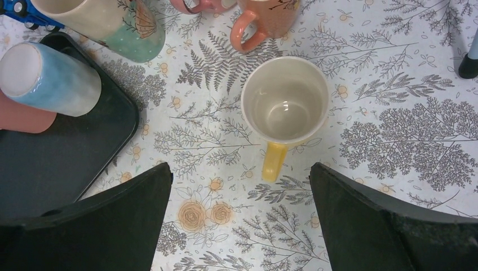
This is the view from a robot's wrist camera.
Between the claim that the blue mug is further left than the yellow handle and the claim that the yellow handle is further left than the blue mug, which is mistaken, the second claim or the first claim?

the second claim

After mirroring the image left-to-right, would the blue mug sit to the left or right of the yellow handle?

right

Scanning the photo bottom row first and moving up, which gets encountered earlier, the yellow handle or the blue mug?

the yellow handle

